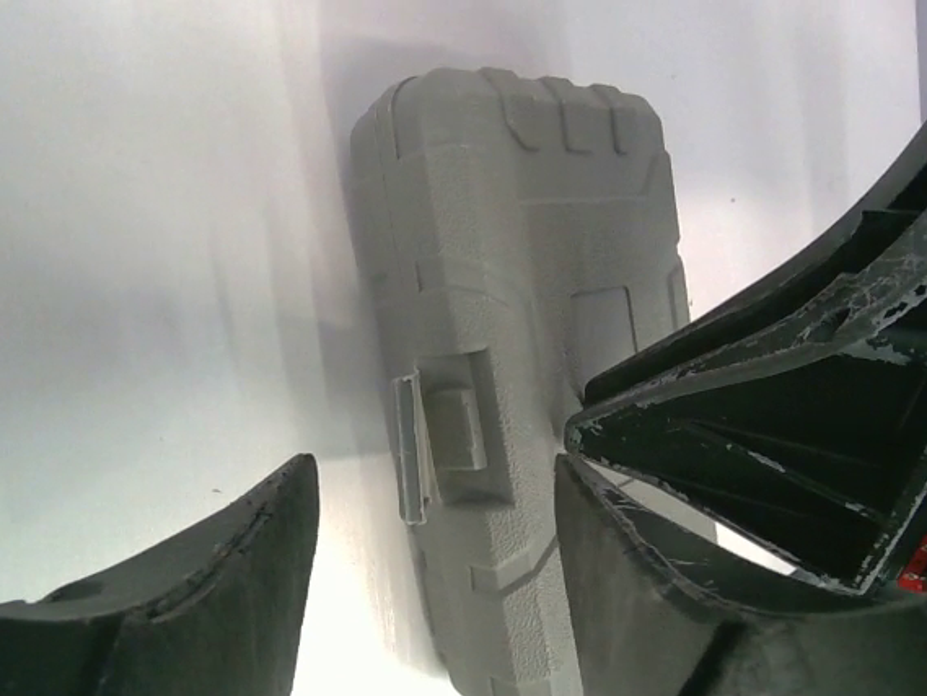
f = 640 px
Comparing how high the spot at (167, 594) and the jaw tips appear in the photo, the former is lower.
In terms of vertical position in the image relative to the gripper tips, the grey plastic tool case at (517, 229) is further up.
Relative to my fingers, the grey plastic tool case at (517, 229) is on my right.
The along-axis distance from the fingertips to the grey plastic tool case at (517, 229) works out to 6.9 cm.
